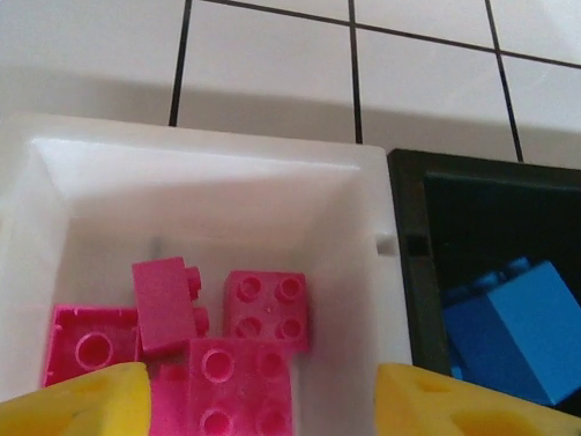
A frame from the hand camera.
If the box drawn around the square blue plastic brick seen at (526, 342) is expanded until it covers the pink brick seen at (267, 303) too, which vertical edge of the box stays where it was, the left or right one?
right
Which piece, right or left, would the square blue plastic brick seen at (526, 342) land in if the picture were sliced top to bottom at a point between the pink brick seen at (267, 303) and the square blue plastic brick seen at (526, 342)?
right
